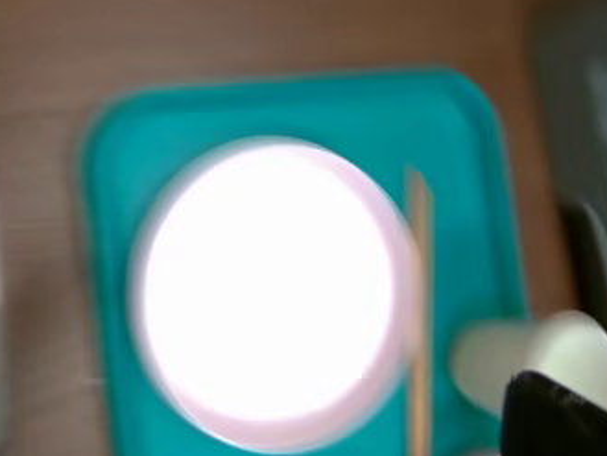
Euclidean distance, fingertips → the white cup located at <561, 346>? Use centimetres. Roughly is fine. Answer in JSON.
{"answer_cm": 34}

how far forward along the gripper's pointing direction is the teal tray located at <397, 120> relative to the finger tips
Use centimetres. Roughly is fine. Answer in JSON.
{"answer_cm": 34}

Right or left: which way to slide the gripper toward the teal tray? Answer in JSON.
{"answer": "right"}

